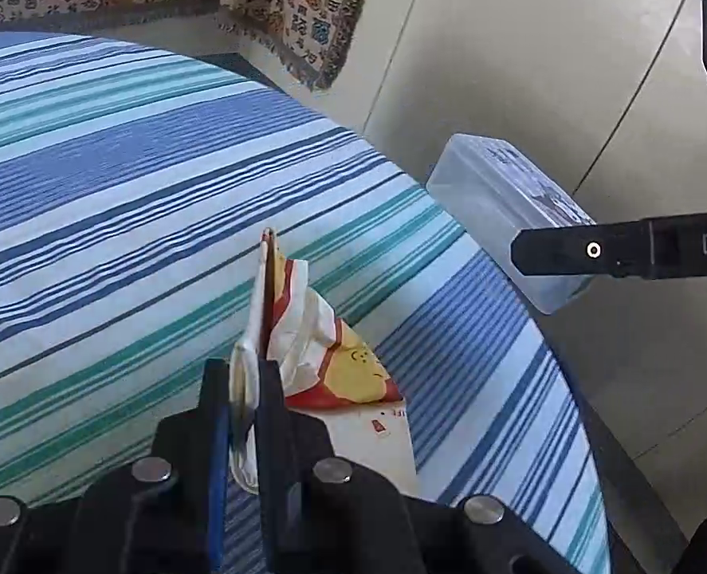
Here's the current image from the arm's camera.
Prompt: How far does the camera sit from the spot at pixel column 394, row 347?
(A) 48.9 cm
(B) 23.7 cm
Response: (B)

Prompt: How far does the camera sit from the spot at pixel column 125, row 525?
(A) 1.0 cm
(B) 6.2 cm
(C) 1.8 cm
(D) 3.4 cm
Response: (B)

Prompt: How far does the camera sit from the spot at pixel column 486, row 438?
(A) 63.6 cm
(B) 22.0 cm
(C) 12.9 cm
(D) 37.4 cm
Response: (B)

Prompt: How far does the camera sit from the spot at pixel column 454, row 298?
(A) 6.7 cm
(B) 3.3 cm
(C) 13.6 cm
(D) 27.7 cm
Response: (D)

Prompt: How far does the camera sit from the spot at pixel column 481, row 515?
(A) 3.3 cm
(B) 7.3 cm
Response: (B)

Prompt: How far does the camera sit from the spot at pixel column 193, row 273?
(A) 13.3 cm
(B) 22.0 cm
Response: (B)

